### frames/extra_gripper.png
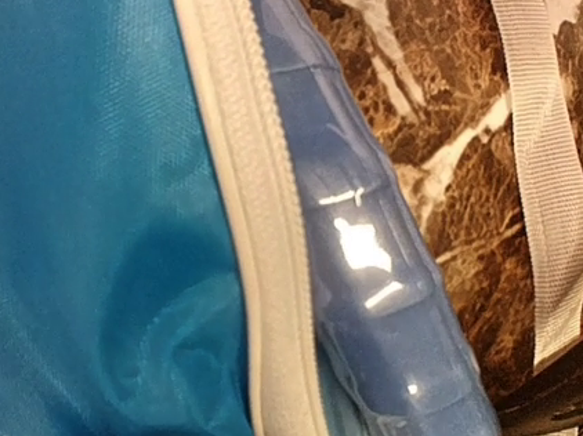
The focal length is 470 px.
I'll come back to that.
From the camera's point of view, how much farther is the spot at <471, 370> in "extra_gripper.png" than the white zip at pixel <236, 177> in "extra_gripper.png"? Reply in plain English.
Along the depth axis, the spot at <471, 370> in "extra_gripper.png" lies beyond the white zip at pixel <236, 177> in "extra_gripper.png" by 2.2cm.
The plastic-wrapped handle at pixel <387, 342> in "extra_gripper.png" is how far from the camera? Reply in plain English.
The camera sees the plastic-wrapped handle at pixel <387, 342> in "extra_gripper.png" at a depth of 8.0cm.
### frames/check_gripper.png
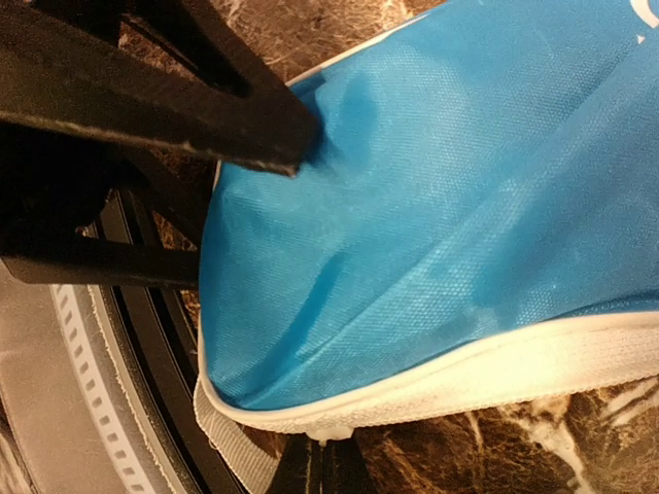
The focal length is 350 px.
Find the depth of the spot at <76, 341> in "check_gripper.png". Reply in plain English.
Seen from the camera, the spot at <76, 341> in "check_gripper.png" lies at a depth of 17.2cm.
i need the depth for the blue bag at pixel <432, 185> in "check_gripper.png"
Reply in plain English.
Looking through the camera, the blue bag at pixel <432, 185> in "check_gripper.png" is about 6.3cm away.
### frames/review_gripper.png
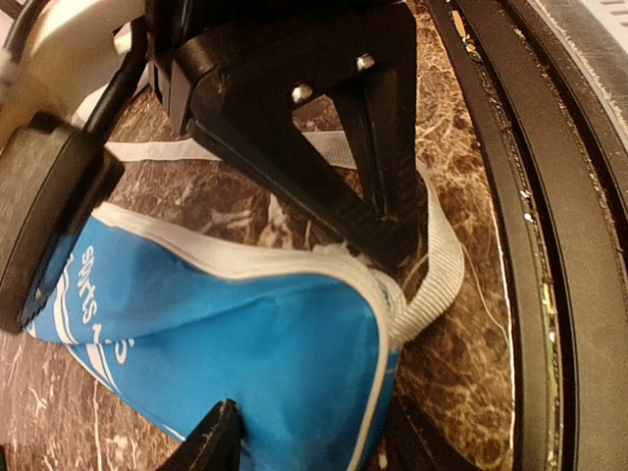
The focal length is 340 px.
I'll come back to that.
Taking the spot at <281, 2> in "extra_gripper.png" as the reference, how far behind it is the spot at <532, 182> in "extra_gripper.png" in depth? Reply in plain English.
Taking the spot at <281, 2> in "extra_gripper.png" as the reference, the spot at <532, 182> in "extra_gripper.png" is farther away by 4.8cm.
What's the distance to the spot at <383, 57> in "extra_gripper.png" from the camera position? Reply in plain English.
Along the camera's viewing axis, the spot at <383, 57> in "extra_gripper.png" is 10.4cm out.
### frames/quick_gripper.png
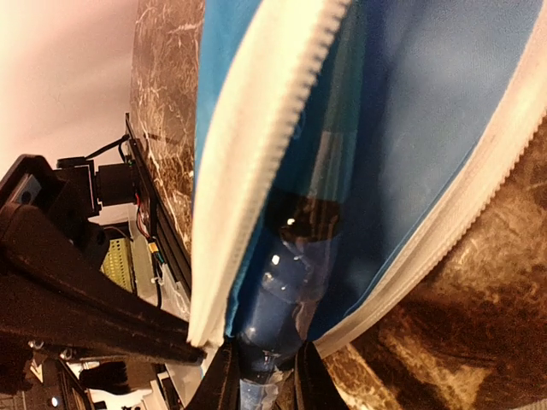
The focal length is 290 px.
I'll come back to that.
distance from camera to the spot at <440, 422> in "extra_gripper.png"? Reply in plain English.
The distance from the camera to the spot at <440, 422> in "extra_gripper.png" is 8.4cm.
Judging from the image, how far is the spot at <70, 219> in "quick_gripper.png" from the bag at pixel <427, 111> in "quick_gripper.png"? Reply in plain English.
The vector from the spot at <70, 219> in "quick_gripper.png" to the bag at pixel <427, 111> in "quick_gripper.png" has a length of 15.1cm.
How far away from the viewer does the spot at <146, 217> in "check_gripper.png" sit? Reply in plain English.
Seen from the camera, the spot at <146, 217> in "check_gripper.png" lies at a depth of 13.6cm.
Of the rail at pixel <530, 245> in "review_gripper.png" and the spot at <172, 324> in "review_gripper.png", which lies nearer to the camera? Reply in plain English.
Depth-wise, of the rail at pixel <530, 245> in "review_gripper.png" and the spot at <172, 324> in "review_gripper.png", the nearer is the rail at pixel <530, 245> in "review_gripper.png".
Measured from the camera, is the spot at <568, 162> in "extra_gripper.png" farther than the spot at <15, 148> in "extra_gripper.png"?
Yes
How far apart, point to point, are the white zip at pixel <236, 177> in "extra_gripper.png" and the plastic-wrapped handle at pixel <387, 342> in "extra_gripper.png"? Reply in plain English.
In the real scene, the white zip at pixel <236, 177> in "extra_gripper.png" and the plastic-wrapped handle at pixel <387, 342> in "extra_gripper.png" are separated by 3.9cm, point to point.
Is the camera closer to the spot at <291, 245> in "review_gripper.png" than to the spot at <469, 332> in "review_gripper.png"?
No
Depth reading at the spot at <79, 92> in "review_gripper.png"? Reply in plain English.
Looking through the camera, the spot at <79, 92> in "review_gripper.png" is about 7.0cm away.
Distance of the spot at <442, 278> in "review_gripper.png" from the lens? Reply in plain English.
From the lens, the spot at <442, 278> in "review_gripper.png" is about 10.0cm away.
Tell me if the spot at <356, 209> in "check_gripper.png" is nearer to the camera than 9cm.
Yes
